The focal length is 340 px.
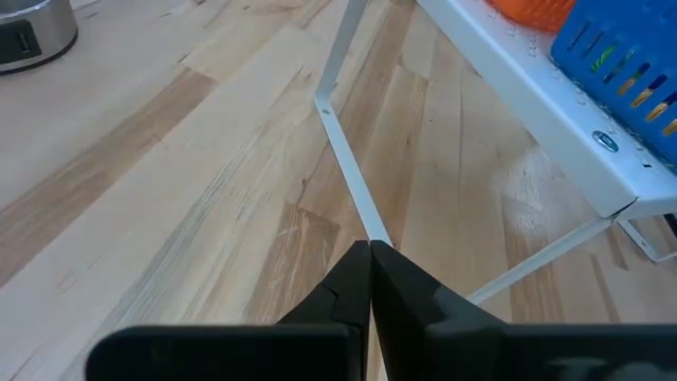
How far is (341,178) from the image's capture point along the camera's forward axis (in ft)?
0.858

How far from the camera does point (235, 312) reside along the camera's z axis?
6.90 inches

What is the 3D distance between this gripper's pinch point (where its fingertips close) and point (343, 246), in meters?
0.116

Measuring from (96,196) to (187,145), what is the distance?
2.49 inches

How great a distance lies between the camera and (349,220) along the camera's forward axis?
0.785 ft

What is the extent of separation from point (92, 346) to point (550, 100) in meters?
0.210

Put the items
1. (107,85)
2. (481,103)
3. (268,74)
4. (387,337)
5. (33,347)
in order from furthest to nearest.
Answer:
(481,103) → (268,74) → (107,85) → (33,347) → (387,337)

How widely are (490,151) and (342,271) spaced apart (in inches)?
12.92

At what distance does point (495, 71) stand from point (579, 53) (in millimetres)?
37

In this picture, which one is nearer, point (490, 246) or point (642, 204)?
point (642, 204)

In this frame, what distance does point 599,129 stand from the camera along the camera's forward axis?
12.0 centimetres

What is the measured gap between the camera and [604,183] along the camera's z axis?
0.106 meters

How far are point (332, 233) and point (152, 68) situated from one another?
191 millimetres

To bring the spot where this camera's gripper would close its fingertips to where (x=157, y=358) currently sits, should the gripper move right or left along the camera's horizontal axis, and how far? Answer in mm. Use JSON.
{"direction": "left", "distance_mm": 29}

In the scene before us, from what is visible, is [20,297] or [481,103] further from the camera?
[481,103]

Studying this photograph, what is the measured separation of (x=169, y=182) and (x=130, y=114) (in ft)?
0.207

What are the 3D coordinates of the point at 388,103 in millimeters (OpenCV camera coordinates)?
(49, -93, 352)

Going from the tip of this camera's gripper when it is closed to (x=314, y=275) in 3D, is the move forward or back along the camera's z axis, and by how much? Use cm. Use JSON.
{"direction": "forward", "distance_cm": 9.4}

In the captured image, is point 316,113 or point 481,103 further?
point 481,103

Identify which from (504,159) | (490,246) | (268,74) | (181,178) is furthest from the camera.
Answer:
(504,159)

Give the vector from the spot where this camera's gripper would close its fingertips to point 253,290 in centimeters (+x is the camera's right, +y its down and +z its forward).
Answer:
(-5.8, 3.3, 7.6)

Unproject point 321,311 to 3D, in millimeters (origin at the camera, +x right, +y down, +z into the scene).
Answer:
(-4, 21, 62)

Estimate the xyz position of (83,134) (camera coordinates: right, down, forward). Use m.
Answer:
(-0.158, -0.036, 0.208)

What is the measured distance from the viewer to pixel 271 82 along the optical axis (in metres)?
0.305

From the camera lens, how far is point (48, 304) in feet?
0.494

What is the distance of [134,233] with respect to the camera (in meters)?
0.182

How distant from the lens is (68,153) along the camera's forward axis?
0.197 m
